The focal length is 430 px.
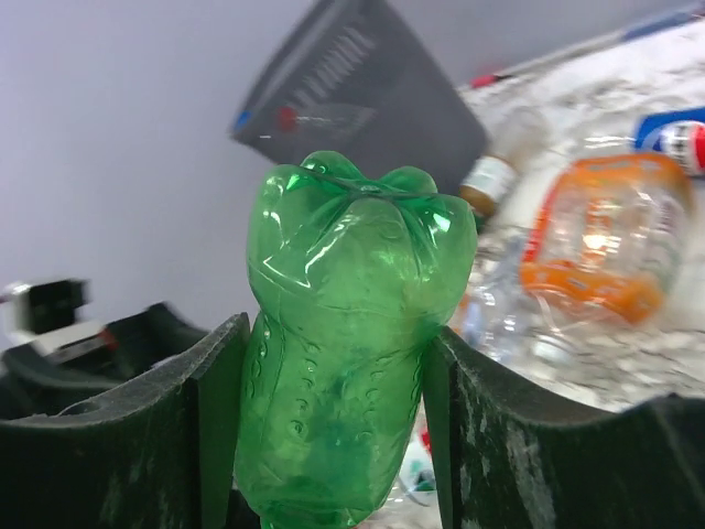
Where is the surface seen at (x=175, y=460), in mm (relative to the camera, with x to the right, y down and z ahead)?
(-33, 35, 78)

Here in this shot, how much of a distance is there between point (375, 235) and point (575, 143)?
0.50 meters

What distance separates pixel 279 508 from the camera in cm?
13.2

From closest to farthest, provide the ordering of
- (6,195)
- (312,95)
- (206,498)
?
(206,498) < (312,95) < (6,195)

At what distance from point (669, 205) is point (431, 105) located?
28.6cm

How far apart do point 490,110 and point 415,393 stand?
663 mm

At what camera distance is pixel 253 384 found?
12.5 cm

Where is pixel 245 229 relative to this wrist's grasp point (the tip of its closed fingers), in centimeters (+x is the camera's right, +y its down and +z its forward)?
(-19.7, -8.9, 64.2)

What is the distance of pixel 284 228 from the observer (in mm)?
117

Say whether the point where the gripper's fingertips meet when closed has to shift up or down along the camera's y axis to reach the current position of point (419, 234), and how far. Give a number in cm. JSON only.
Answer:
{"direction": "up", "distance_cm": 2.9}

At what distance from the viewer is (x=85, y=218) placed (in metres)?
0.67

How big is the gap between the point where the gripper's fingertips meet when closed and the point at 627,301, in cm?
27.4

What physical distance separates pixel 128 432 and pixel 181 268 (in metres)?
0.74

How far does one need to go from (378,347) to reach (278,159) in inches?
18.82

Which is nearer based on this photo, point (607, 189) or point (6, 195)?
point (607, 189)

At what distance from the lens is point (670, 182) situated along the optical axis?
33.8 centimetres

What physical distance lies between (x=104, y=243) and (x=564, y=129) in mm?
697

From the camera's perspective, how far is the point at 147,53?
0.68m

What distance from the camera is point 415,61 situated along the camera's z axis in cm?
50.7

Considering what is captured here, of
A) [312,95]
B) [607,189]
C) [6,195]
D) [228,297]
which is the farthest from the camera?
[228,297]

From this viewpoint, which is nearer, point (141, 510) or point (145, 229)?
point (141, 510)

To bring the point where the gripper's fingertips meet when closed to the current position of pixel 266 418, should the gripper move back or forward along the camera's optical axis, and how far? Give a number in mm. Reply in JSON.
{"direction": "back", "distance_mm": 25}

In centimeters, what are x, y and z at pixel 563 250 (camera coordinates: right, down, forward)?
(19.0, -1.6, 39.3)

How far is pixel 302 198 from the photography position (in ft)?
0.39

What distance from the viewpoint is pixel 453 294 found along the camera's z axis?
0.12 meters

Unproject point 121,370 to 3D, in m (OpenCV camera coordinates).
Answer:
(-0.192, 0.085, 0.352)

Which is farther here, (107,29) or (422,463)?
(107,29)
